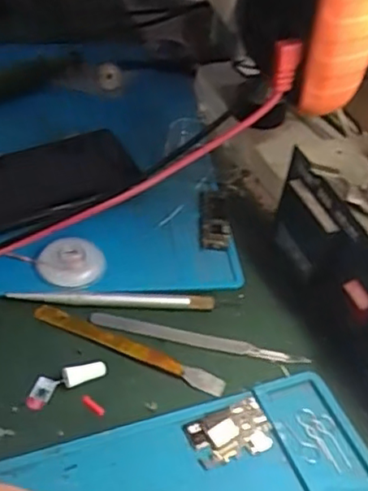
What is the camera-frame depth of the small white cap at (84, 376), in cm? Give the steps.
Opposite edges: (62, 378), (107, 370)
Actual size parallel to the image plane ~ 2.6 cm
Size in pixels = sqrt((107 - 62)**2 + (378 - 370)**2) = 46 px
Focal length ~ 600 px
Depth = focal length * actual size / size in pixels = 600 * 2.6 / 46 = 33.9 cm
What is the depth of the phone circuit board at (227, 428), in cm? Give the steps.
Opposite edges: (195, 450), (267, 418)
Actual size parallel to the image plane ~ 4.2 cm
Size in pixels = sqrt((267 - 195)**2 + (450 - 418)**2) = 79 px
Depth = focal length * actual size / size in pixels = 600 * 4.2 / 79 = 31.9 cm
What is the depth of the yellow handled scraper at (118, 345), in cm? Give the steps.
Opposite edges: (37, 308), (223, 390)
Actual size parallel to the image plane ~ 12.1 cm
Size in pixels = sqrt((223 - 37)**2 + (390 - 308)**2) = 203 px
Depth = focal length * actual size / size in pixels = 600 * 12.1 / 203 = 35.8 cm
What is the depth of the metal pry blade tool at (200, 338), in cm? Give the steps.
Opposite edges: (89, 317), (310, 362)
Actual size parallel to the image plane ~ 13.6 cm
Size in pixels = sqrt((310 - 89)**2 + (362 - 317)**2) = 226 px
Depth = focal length * actual size / size in pixels = 600 * 13.6 / 226 = 36.1 cm
